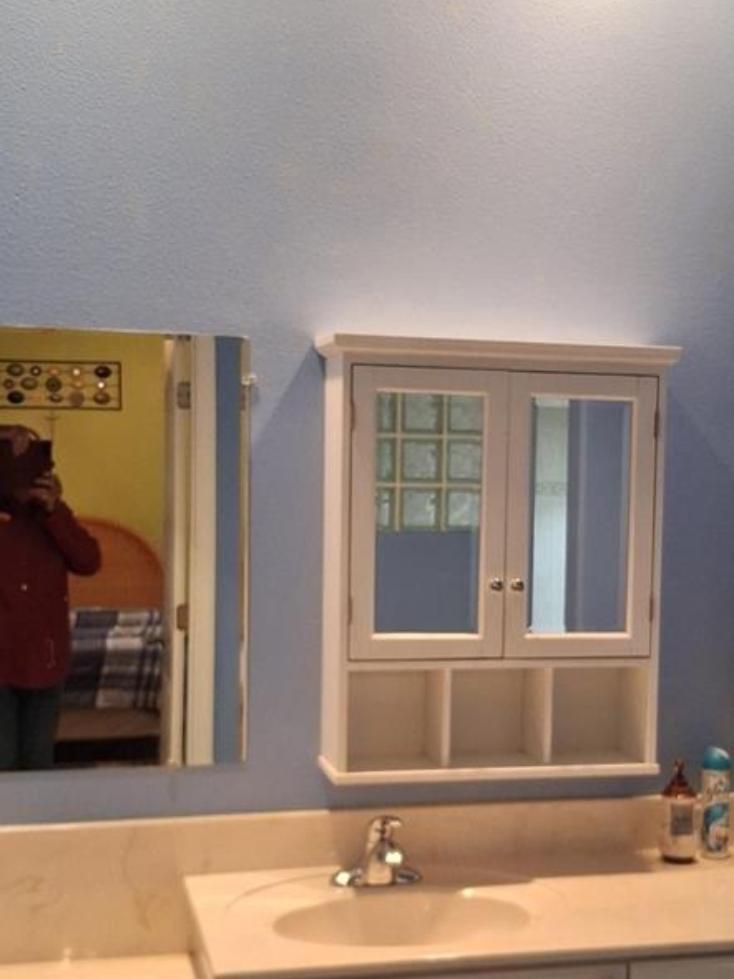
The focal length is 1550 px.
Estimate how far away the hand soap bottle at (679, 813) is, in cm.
291.3
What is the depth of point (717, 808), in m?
2.926
